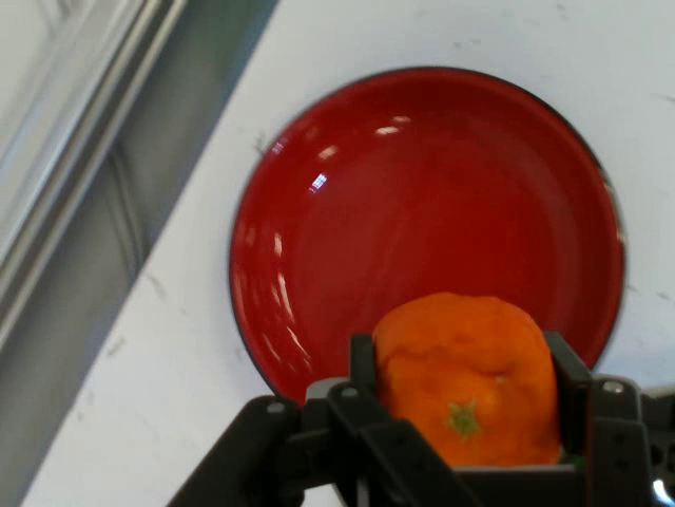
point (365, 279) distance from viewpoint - 430mm.
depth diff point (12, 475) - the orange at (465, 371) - 482mm.
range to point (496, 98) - 409mm.
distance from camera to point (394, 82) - 425mm.
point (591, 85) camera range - 425mm.
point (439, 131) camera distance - 436mm.
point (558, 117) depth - 395mm.
